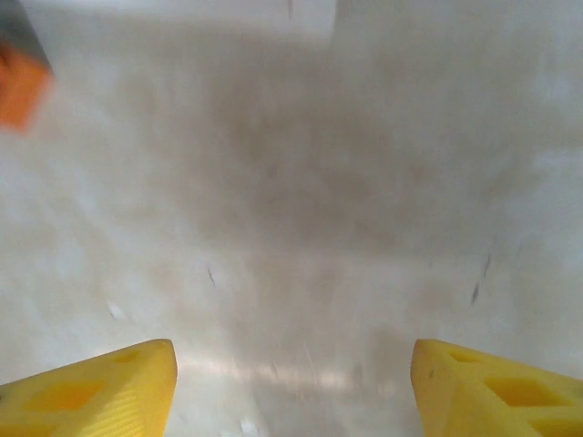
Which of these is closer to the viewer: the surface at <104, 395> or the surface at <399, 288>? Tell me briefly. The surface at <104, 395> is closest.
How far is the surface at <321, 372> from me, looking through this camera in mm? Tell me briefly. 165 mm from the camera.
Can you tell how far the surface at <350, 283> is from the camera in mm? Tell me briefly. About 161 mm from the camera.
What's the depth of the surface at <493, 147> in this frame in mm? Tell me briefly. Close to 154 mm.
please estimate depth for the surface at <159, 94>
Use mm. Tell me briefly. Looks like 159 mm.
